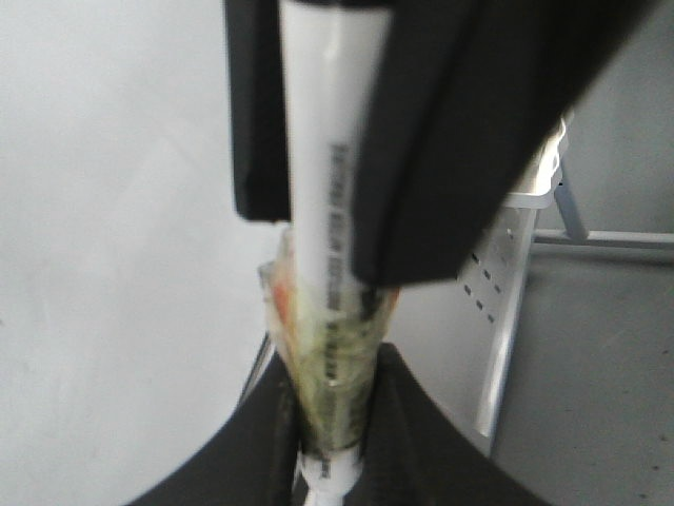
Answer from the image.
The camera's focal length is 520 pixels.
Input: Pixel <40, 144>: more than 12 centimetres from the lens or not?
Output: Yep
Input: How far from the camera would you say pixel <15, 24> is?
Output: The depth is 19.0 centimetres.
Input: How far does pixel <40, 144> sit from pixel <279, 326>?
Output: About 15.7 centimetres.
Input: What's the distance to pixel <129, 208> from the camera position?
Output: Estimated at 22.9 centimetres.
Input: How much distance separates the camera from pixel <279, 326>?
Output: That's 9.1 centimetres.
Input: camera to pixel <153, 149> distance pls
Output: I'd say 23.8 centimetres.
